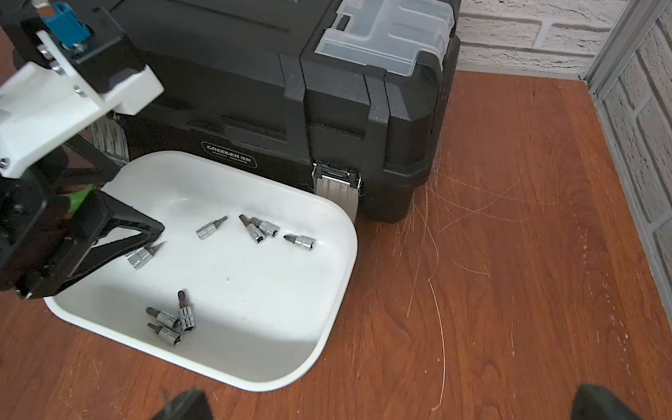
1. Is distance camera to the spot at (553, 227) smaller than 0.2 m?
no
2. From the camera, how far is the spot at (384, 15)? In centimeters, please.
about 33.1 cm
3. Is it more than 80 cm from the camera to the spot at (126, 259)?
no
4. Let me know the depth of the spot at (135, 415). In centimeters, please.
about 36.1 cm
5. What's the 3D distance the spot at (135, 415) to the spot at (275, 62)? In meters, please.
about 0.297 m
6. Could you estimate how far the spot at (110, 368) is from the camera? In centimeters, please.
about 38.0 cm
